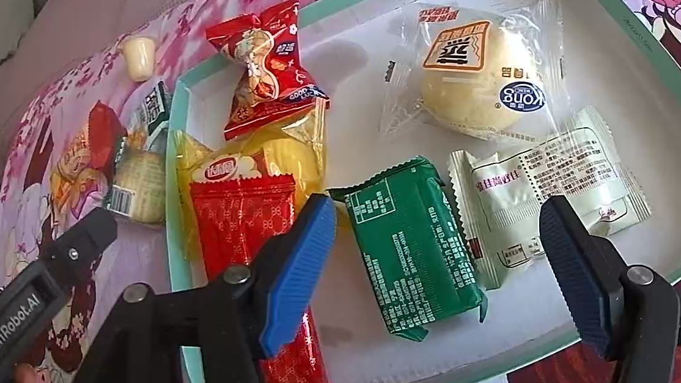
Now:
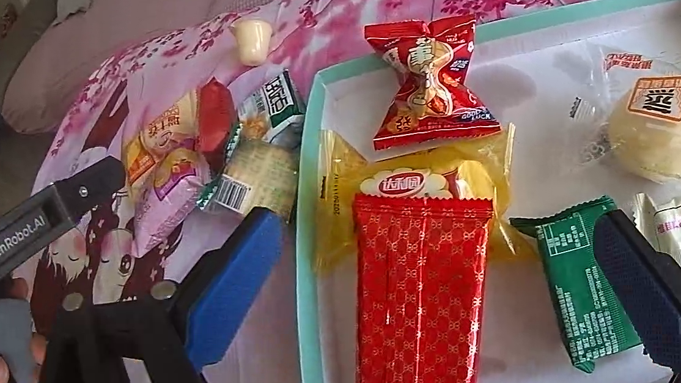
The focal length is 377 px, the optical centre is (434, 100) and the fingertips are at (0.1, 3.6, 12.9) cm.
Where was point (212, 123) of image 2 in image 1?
[99, 142]
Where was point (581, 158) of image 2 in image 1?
[395, 121]
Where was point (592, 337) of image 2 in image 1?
[404, 305]
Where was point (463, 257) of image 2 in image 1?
[273, 231]
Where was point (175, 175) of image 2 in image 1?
[83, 194]
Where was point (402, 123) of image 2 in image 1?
[241, 113]
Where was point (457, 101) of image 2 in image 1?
[285, 83]
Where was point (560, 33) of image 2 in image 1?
out of view
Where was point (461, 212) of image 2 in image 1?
[269, 189]
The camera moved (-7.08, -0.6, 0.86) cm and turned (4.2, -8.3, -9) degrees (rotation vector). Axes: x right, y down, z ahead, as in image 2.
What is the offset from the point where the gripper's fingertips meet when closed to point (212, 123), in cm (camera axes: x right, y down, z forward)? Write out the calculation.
In image 1: (99, 142)
Lens distortion: too large to triangulate
Depth ≈ 21.0 cm
Right of the camera ≈ -14.1 cm
Down from the camera ≈ 1.5 cm
From the fingertips = (right, down, depth) - fingertips = (-14.1, 1.5, 21.0) - (0.1, 3.6, 12.9) = (-14.2, -2.1, 8.1) cm
Between the fingers? no
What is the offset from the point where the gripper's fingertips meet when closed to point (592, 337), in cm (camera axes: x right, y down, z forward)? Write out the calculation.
In image 1: (404, 305)
Lens distortion: too large to triangulate
Depth ≈ 12.2 cm
Right of the camera ≈ 6.5 cm
Down from the camera ≈ 9.7 cm
From the fingertips = (right, down, depth) - fingertips = (6.5, 9.7, 12.2) - (0.1, 3.6, 12.9) = (6.4, 6.1, -0.7) cm
Between the fingers? no
